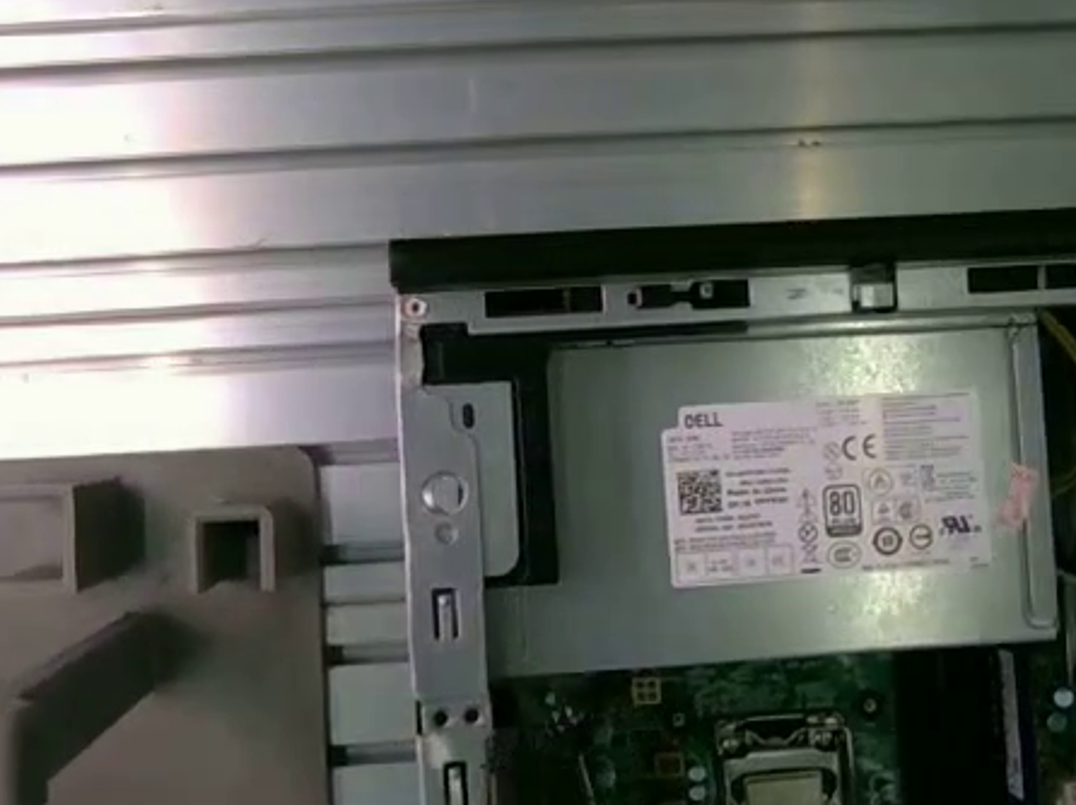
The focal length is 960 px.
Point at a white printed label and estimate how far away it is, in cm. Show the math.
Position in the image: (785, 490)
Endpoints: (666, 498), (983, 476)
Apparent size = √((983 − 666)² + (498 − 476)²) = 318 px
True size ≈ 7.7 cm
Distance = focal length × true size / apparent size = 960 × 7.7 / 318 = 23.2 cm
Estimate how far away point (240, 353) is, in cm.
38.0
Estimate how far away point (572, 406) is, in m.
0.225
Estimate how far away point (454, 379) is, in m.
0.213
